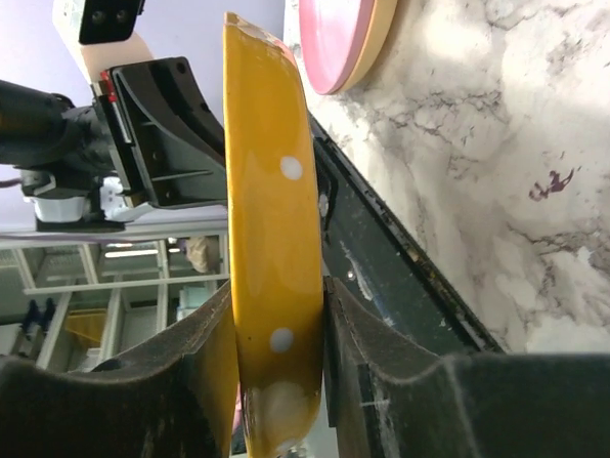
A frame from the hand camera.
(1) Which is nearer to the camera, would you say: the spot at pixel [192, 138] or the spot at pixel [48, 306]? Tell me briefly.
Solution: The spot at pixel [192, 138] is nearer.
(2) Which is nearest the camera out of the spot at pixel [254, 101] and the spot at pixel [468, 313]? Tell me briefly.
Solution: The spot at pixel [254, 101] is the nearer one.
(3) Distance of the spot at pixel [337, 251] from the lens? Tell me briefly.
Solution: Close to 18.3 inches.
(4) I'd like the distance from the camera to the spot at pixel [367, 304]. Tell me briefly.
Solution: It's 15.3 inches away.
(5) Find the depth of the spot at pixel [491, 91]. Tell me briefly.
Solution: Its depth is about 8.4 inches.
